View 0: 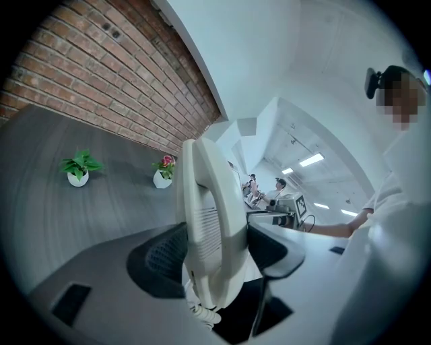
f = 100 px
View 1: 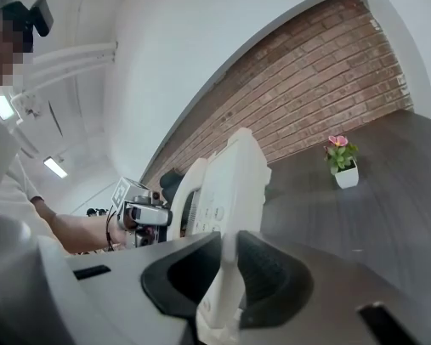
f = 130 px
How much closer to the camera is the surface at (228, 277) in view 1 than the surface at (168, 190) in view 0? 36.8 cm
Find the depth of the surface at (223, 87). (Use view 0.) around 64.3 cm
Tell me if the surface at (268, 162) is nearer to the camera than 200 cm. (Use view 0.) no
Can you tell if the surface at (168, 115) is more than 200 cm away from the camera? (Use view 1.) no
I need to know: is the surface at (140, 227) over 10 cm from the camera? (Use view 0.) yes
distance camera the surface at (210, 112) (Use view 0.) around 93.5 cm
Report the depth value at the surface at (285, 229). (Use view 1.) around 31.4 cm
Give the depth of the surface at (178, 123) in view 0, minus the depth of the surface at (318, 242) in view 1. 56.2 cm
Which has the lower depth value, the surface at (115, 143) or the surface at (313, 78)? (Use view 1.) the surface at (313, 78)
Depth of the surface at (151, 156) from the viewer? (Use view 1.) around 173.8 cm
